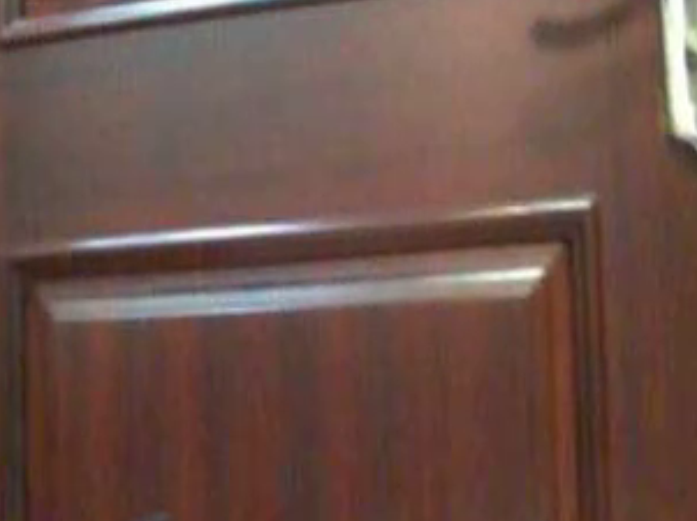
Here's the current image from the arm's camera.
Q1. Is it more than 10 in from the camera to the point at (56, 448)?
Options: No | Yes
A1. Yes

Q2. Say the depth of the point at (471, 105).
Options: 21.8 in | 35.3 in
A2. 21.8 in

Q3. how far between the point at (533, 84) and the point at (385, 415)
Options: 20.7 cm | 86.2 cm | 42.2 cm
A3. 20.7 cm

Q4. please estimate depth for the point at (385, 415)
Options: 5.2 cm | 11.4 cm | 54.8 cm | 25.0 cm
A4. 54.8 cm

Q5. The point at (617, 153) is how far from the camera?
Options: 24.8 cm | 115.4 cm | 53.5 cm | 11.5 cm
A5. 53.5 cm

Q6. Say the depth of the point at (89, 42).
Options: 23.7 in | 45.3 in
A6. 23.7 in

